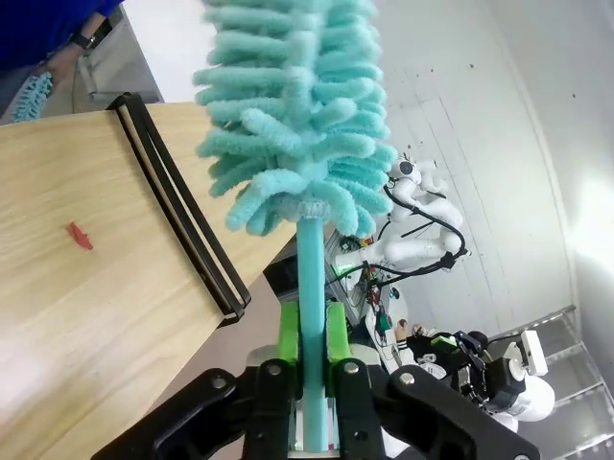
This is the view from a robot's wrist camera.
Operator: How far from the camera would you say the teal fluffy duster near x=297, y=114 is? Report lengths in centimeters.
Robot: 10.3 cm
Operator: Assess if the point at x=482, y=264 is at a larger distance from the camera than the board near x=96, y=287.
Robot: Yes
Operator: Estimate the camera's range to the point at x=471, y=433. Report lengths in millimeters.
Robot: 73 mm
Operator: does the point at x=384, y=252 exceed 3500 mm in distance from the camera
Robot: No
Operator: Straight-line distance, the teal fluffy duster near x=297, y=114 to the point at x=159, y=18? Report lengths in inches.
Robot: 46.8 in
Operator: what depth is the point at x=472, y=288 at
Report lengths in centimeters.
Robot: 337.2 cm
